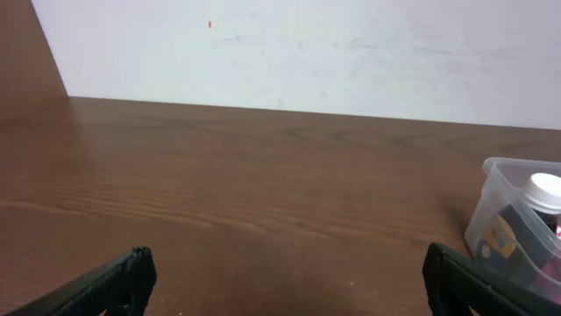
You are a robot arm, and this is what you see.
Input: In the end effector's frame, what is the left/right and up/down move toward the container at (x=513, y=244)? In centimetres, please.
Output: 19.8 to the right and 10.0 down
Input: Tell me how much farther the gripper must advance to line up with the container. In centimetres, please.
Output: 11.4
